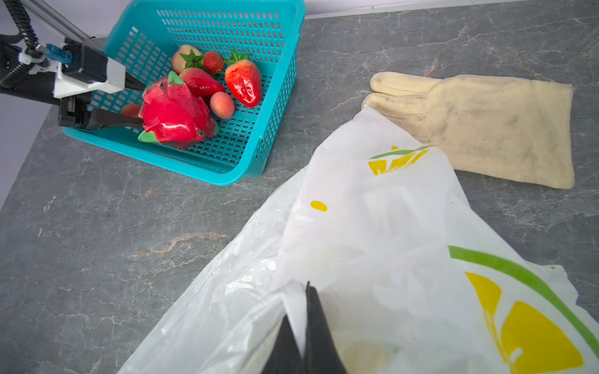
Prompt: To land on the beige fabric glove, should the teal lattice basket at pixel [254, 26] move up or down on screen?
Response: Down

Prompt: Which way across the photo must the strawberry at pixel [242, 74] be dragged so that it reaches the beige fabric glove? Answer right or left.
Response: Right

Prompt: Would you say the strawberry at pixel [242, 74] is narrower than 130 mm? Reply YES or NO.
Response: YES

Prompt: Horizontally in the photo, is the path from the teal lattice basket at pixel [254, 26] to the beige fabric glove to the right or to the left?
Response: Right

